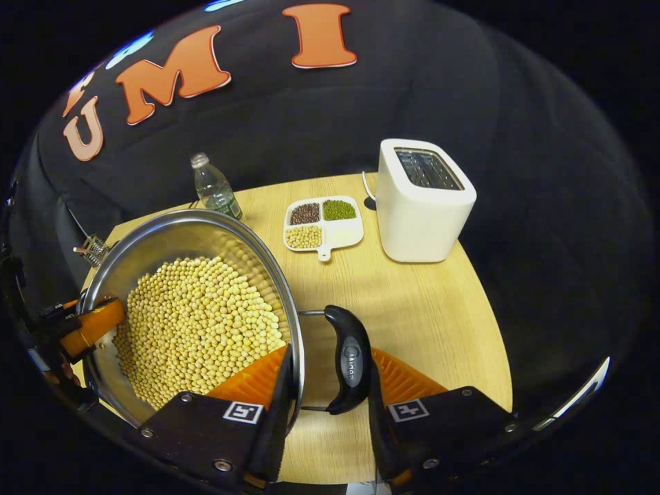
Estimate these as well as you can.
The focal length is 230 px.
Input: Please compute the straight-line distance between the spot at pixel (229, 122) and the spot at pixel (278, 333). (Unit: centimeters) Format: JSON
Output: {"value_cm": 65.7}
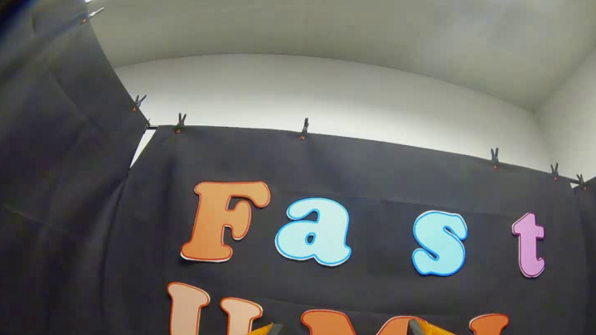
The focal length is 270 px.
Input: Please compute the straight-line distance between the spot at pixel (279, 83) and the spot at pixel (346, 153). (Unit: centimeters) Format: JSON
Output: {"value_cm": 125.1}
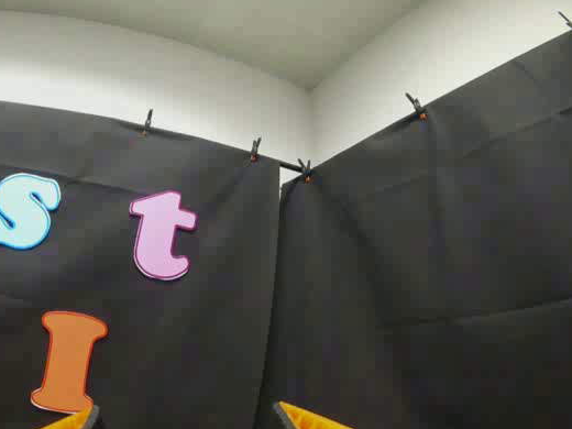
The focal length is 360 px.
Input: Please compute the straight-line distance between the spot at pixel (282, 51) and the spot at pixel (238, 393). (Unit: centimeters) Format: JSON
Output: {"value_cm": 248.4}
